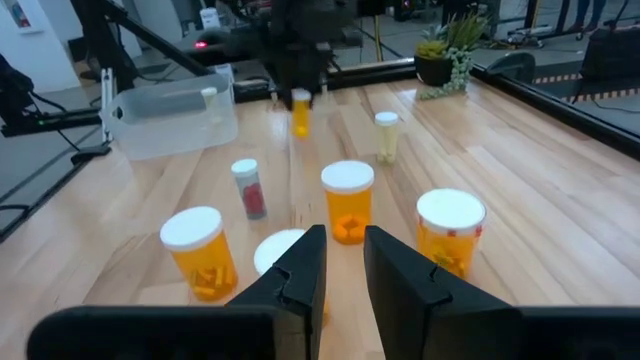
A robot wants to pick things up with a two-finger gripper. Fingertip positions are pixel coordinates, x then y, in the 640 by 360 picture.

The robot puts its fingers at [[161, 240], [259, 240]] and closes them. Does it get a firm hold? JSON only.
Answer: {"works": true}

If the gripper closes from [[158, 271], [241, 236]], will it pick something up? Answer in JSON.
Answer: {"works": true}

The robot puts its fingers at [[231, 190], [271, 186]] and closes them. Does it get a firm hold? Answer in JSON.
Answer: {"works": true}

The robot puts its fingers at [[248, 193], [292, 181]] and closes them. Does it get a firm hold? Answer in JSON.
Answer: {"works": false, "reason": "finger_hits_object"}

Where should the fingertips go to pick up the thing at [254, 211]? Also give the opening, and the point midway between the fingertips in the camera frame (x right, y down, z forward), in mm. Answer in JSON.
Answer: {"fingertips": [[228, 195], [272, 184]], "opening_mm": 47, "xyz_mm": [-68, 8, 340]}

